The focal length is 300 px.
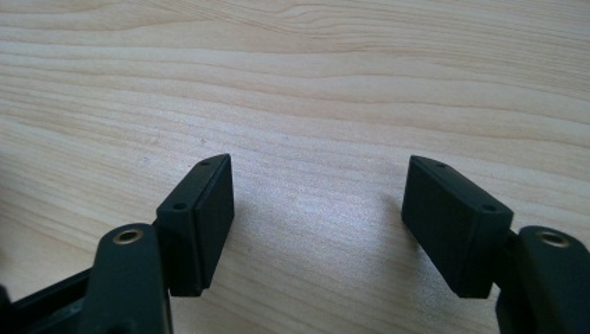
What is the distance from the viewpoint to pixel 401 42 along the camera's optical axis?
15.2cm

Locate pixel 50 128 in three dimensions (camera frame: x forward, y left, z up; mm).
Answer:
(124, 101, 16)

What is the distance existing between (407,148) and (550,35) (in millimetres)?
112

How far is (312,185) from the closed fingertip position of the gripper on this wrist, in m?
0.002

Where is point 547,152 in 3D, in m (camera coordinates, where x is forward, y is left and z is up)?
(0.121, -0.102, 0.006)

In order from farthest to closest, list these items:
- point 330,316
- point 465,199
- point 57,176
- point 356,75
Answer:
1. point 356,75
2. point 57,176
3. point 330,316
4. point 465,199

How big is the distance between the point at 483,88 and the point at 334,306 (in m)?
0.118

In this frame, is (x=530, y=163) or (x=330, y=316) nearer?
(x=330, y=316)

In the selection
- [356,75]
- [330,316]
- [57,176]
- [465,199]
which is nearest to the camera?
[465,199]

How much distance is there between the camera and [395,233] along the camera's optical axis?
0.104 meters

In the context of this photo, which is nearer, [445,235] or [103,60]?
[445,235]

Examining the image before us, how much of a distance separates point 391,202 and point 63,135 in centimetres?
13.3

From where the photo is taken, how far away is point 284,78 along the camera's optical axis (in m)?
0.139

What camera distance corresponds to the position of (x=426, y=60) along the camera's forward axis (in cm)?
14.6

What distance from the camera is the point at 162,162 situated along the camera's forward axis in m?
0.117

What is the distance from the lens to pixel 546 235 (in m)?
0.062

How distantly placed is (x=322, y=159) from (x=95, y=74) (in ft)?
0.369

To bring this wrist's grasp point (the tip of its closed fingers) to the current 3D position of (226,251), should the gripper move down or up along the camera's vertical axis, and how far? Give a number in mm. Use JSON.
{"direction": "down", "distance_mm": 22}

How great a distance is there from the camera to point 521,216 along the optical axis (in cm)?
10.8

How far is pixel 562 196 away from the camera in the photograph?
0.368ft

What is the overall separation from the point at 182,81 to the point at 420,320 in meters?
0.132

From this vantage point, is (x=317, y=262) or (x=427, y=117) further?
(x=427, y=117)

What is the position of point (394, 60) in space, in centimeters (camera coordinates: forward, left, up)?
(14.5, -4.8, 5.1)

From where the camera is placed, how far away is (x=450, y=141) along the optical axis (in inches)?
4.86

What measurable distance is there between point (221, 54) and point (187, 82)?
0.023 metres

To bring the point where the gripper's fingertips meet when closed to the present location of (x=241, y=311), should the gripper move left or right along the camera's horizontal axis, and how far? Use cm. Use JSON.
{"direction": "left", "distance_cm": 2.5}

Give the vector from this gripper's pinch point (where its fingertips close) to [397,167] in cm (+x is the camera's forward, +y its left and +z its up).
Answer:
(0.5, -3.1, 0.6)
